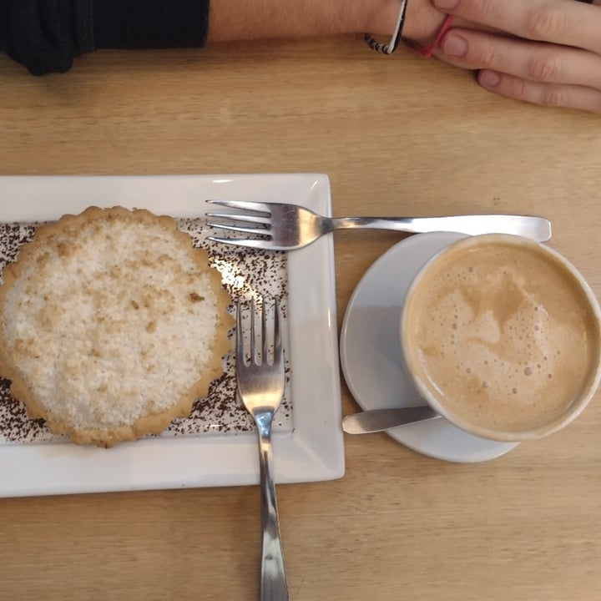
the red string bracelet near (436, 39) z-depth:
53 centimeters
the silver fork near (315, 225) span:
19 centimeters
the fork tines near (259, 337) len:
3 centimeters
